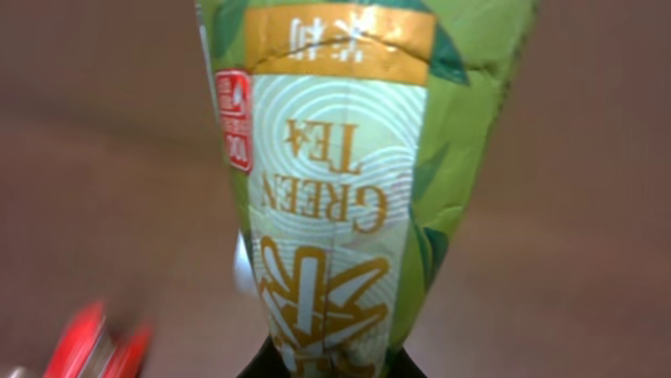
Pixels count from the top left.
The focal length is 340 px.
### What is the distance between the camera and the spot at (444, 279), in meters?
0.406

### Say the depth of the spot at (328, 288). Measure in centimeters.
6.0

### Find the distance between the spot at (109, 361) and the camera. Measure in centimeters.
33.3

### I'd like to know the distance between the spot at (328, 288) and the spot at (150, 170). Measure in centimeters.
49.5

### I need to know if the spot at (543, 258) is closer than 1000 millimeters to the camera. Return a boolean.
True

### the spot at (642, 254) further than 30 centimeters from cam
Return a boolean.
True

